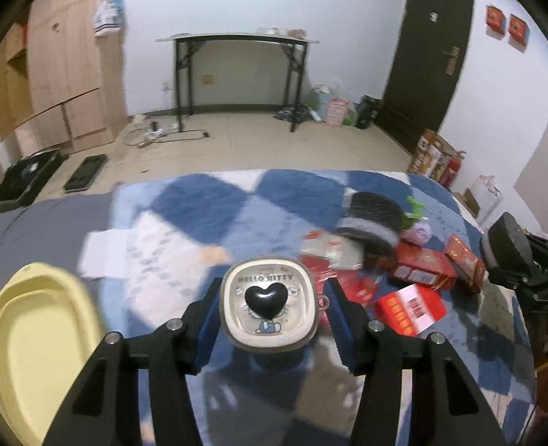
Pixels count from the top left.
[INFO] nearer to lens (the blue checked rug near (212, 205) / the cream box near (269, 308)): the cream box
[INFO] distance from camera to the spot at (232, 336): 7.5 centimeters
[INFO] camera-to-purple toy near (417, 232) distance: 22.0 centimeters
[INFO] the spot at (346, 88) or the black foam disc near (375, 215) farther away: the spot at (346, 88)
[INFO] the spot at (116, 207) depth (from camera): 24.4 centimeters
